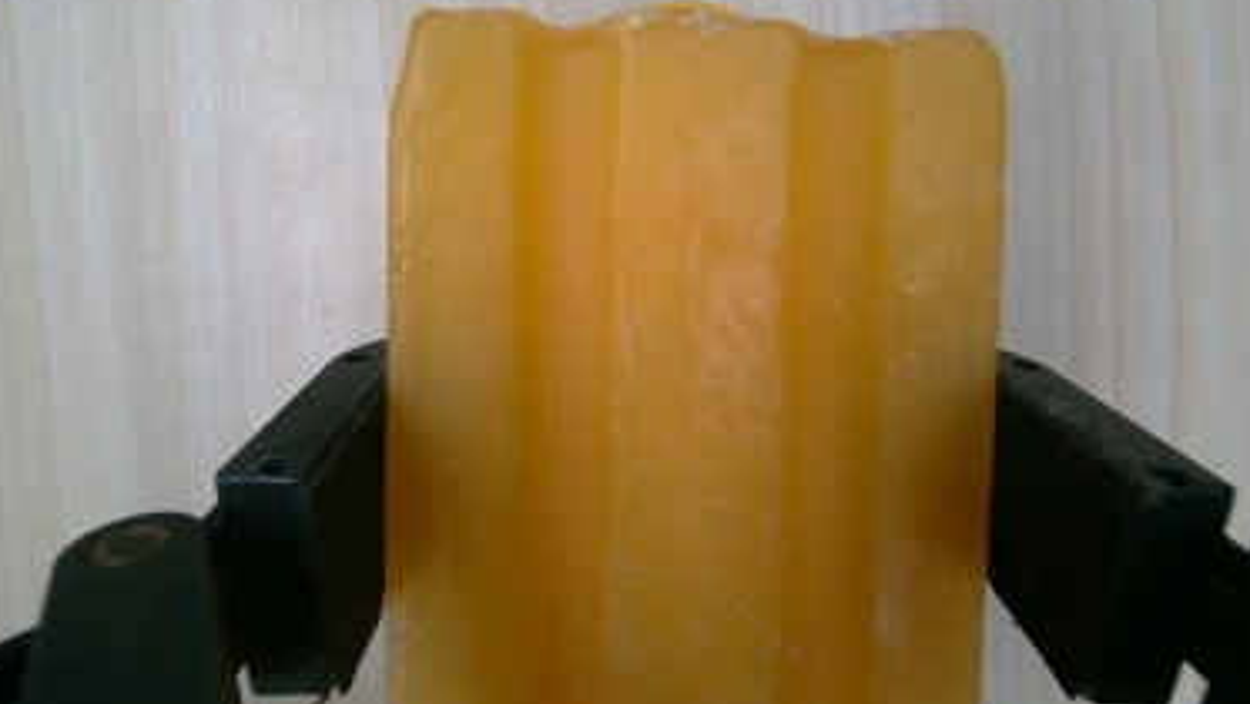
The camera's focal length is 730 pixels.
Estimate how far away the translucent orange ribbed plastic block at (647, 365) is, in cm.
7.4
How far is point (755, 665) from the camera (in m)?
0.071
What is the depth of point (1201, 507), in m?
0.061
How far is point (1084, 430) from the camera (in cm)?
7.1
